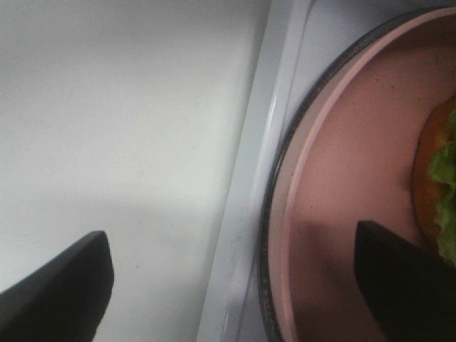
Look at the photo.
Q: On which side of the burger does the gripper appear in the picture, right or left?
A: left
Q: Is the pink plate at <344, 169> right of the claw? Return a boolean.
A: True
